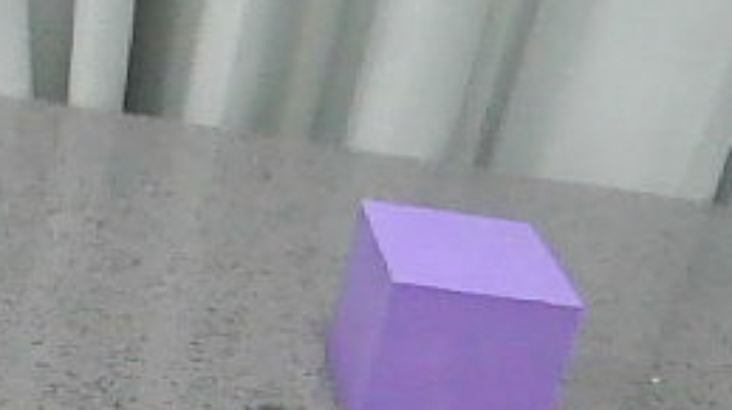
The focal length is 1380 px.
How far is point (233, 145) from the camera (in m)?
0.657
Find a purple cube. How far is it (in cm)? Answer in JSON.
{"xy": [456, 315], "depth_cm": 41.8}
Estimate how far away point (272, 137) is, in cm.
68.3
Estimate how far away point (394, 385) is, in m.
0.427
